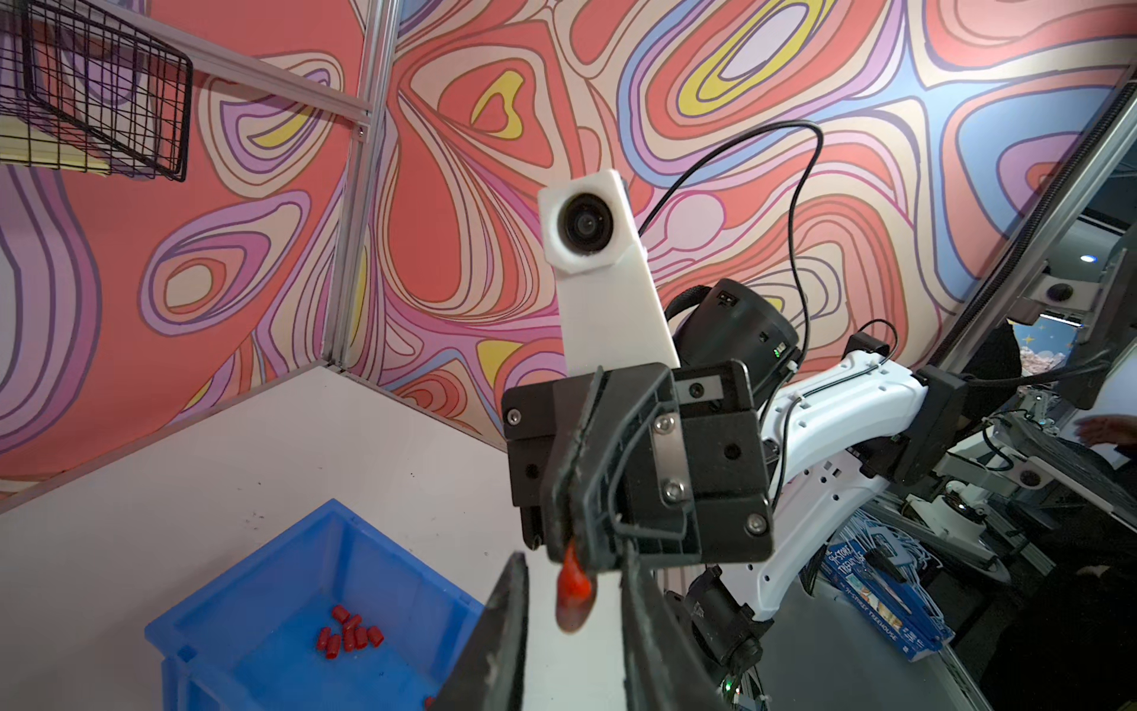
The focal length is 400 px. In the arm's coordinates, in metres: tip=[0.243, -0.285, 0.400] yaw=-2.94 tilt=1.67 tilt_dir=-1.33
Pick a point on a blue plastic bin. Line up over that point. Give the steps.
Blue plastic bin: at (234, 638)
Spot straight below the gripper: (571, 574)
Offset right in the picture ≈ -0.186 m
Offset up in the picture ≈ 0.171 m, after correcting for the viewing angle (in raw pixels, the point is below the landing spot)
Picture right, in the arm's axes = (cos(yaw), sin(yaw)) = (cos(-2.94), sin(-2.94)) = (-0.980, -0.200)
Picture up, in the arm's axes = (-sin(yaw), cos(yaw)) = (0.200, -0.980)
Move = offset right · picture right + offset up · picture up = -0.186 · (-0.980, -0.200) + 0.171 · (0.200, -0.980) = (0.216, -0.130) m
Goal = tip + move = (0.243, -0.285) + (0.216, -0.130) = (0.459, -0.415) m
Length of the move = √(0.216² + (-0.130)²) = 0.252 m
Lined up to begin with (within 0.02 m)? 0.252 ≥ 0.02, so no
